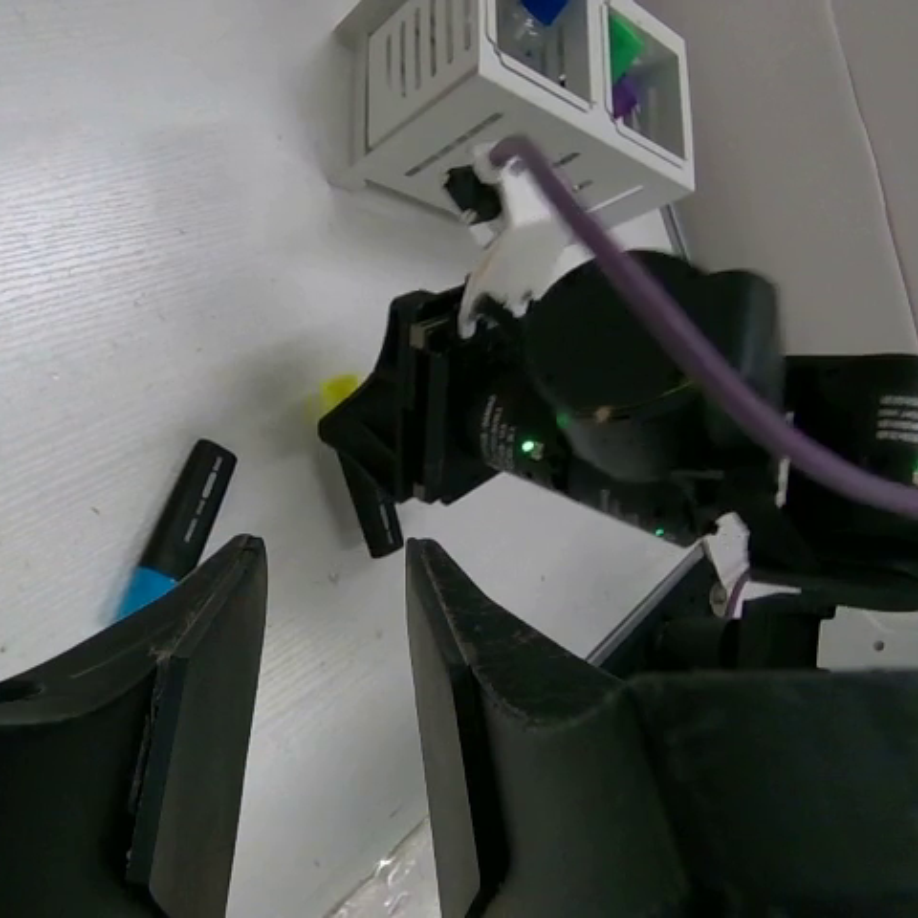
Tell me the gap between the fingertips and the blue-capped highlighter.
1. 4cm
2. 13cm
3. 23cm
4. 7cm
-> 3
